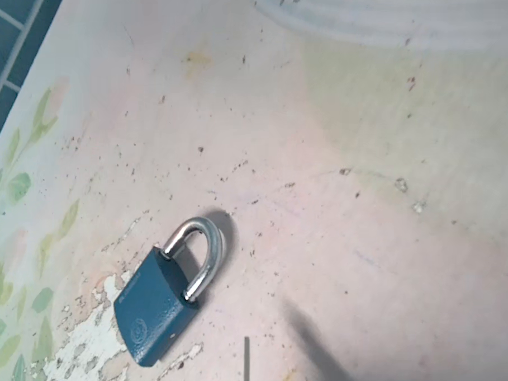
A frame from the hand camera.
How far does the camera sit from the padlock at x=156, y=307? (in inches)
around 6.3 in
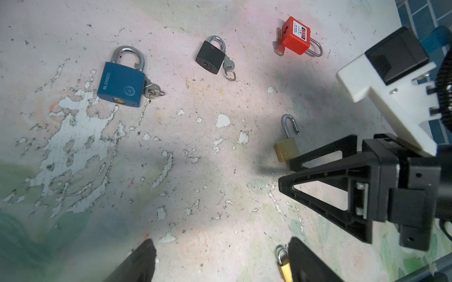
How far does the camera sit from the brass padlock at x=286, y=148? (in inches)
around 9.0 in
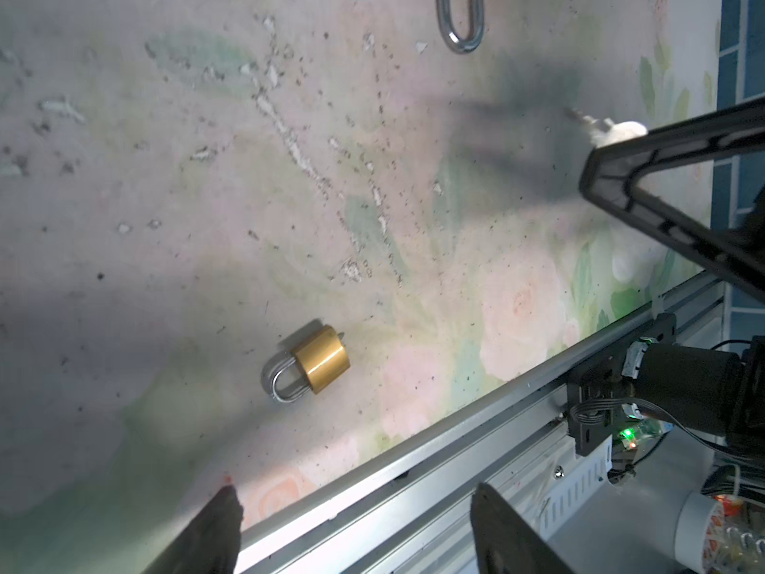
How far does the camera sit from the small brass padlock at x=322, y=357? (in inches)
around 5.3 in
